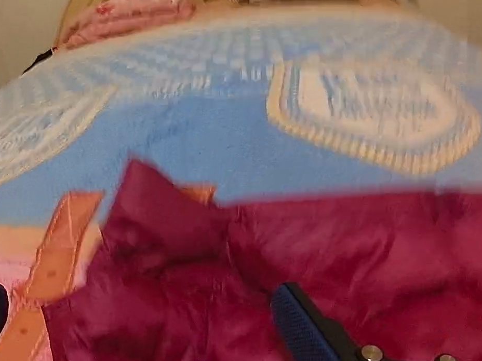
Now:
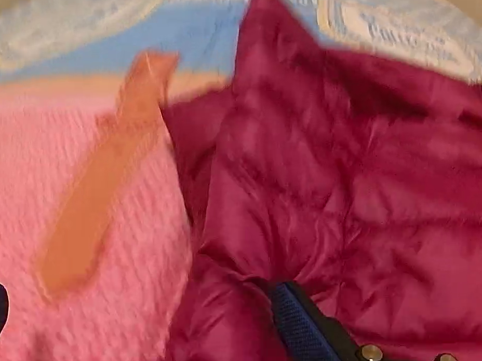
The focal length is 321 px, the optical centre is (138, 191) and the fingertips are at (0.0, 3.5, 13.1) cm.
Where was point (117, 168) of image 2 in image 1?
[21, 352]
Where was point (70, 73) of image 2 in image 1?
[1, 222]
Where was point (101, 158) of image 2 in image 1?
[8, 338]
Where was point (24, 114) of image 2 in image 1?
out of view
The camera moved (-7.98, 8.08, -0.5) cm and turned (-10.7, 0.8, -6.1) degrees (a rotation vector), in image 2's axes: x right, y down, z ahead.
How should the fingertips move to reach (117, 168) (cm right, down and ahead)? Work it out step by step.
Match in image 1: (21, 352)
Lens distortion: too large to triangulate
Depth by eye ≈ 20.5 cm
Right of the camera = (x - centre x) × depth / focal length = (117 - 138) × 20.5 / 321 = -1.3 cm
Down from the camera = (y - centre y) × depth / focal length = (168 - 191) × 20.5 / 321 = -1.5 cm
Offset = (right, down, depth) - fingertips = (-1.3, -1.5, 20.5) - (0.0, 3.5, 13.1) = (-1.3, -5.0, 7.4) cm
Would the fingertips close on that exact spot? no
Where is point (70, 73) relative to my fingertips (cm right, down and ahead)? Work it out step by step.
Match in image 1: (1, 222)
Lens distortion: too large to triangulate
Depth by eye ≈ 32.8 cm
Right of the camera ≈ -7.3 cm
Down from the camera ≈ -12.9 cm
Offset = (right, down, depth) - fingertips = (-7.3, -12.9, 32.8) - (0.0, 3.5, 13.1) = (-7.3, -16.4, 19.7) cm
Would the fingertips close on that exact spot? no
